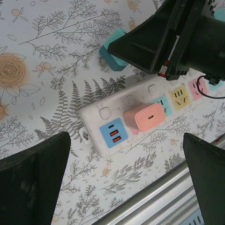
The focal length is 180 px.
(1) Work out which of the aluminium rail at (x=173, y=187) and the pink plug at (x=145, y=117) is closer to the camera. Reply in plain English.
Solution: The pink plug, it seems.
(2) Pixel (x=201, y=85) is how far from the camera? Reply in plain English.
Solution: Roughly 30.9 centimetres from the viewpoint.
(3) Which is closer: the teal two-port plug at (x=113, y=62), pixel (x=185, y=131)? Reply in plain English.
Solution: The teal two-port plug at (x=113, y=62), by the look of it.
